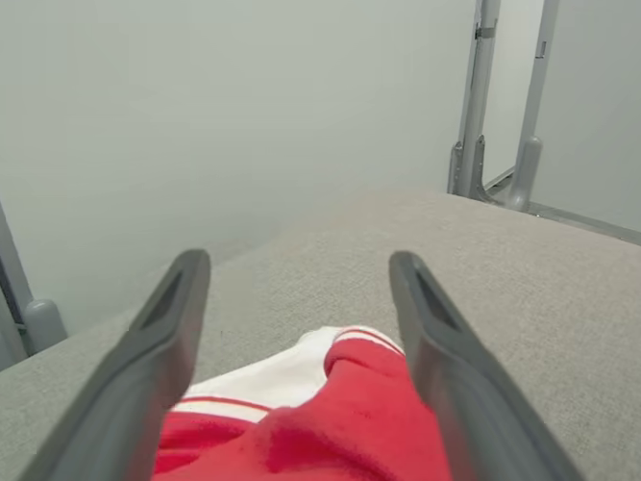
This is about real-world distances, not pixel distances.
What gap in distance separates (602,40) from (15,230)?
1.109 metres

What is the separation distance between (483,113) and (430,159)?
21.6cm

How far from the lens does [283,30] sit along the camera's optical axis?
0.712 meters

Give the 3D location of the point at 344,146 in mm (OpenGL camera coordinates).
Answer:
(48, 179, -908)

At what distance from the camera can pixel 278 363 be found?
278mm

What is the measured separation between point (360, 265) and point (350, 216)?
0.359ft

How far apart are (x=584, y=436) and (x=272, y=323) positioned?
0.202 metres

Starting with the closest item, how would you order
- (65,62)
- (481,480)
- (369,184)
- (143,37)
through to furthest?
1. (481,480)
2. (65,62)
3. (143,37)
4. (369,184)

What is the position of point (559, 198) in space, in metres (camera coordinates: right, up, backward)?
(0.588, 0.101, -1.157)

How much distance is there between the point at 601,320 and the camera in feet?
1.154

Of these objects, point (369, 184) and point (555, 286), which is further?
point (369, 184)

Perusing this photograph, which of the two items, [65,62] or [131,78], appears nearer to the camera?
[65,62]

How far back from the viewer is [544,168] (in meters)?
1.155

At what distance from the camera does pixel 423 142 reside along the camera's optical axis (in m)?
1.097

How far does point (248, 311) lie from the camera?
35.1 centimetres

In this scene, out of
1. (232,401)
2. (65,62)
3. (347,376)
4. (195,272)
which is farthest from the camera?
(65,62)

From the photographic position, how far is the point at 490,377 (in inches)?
2.84

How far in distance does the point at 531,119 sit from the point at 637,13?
28.8cm

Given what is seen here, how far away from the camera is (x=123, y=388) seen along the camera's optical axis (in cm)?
6.9

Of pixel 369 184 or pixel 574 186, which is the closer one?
pixel 369 184

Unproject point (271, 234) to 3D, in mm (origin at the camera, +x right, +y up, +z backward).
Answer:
(-86, 10, -845)

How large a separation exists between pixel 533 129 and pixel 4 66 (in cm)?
106.4

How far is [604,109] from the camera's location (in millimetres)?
1015
